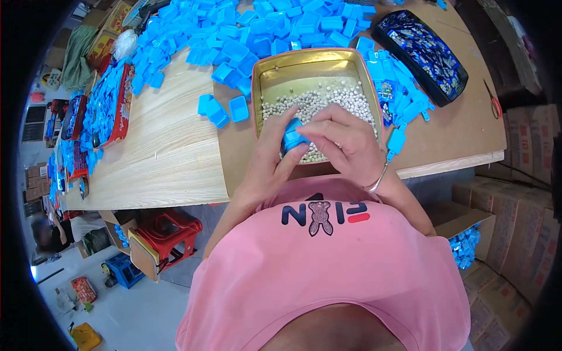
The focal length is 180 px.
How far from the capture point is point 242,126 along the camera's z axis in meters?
0.41

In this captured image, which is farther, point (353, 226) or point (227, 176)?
point (227, 176)

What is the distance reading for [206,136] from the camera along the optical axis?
1.414 ft

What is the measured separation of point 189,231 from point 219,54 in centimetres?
112.9

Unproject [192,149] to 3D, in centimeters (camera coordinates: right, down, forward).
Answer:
(-27.4, -7.6, 43.8)

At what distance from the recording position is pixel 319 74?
0.37 meters

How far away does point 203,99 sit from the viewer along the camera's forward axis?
39.5cm

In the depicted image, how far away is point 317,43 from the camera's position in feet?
1.10

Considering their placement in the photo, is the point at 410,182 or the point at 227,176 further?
the point at 410,182

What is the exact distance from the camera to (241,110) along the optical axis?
1.257 feet

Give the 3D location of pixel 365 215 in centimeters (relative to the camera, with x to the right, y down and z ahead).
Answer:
(9.4, 5.0, 21.6)

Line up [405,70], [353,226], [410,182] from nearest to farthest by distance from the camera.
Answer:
[353,226]
[405,70]
[410,182]

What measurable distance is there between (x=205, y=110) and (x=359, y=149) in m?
0.37

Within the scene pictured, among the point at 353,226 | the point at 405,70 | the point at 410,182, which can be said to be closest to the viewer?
the point at 353,226

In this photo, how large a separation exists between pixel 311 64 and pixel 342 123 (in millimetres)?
274

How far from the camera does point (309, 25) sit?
0.29 m

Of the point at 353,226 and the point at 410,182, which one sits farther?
the point at 410,182

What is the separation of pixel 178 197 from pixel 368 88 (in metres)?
0.58

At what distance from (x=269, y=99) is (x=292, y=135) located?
0.19m

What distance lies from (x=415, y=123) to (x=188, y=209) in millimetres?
1576

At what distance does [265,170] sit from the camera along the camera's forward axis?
246 millimetres

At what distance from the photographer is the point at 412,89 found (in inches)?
12.81

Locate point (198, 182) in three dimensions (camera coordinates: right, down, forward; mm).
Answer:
(-255, 14, 443)
